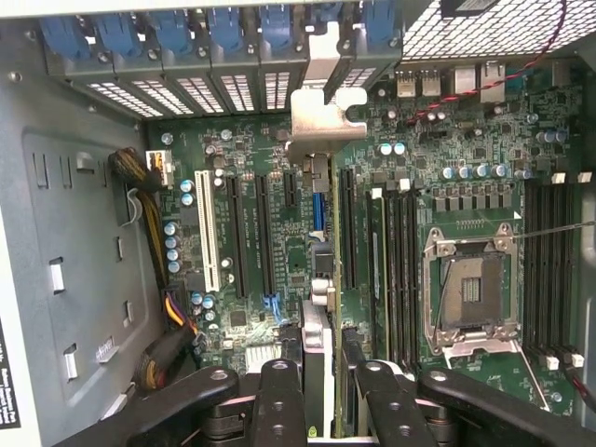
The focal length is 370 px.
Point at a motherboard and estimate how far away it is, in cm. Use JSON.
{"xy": [441, 191], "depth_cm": 27.5}
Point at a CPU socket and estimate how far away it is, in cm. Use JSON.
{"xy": [468, 274], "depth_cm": 28.3}
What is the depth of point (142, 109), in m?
0.22
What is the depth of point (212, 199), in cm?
26.1
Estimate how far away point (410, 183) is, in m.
0.26
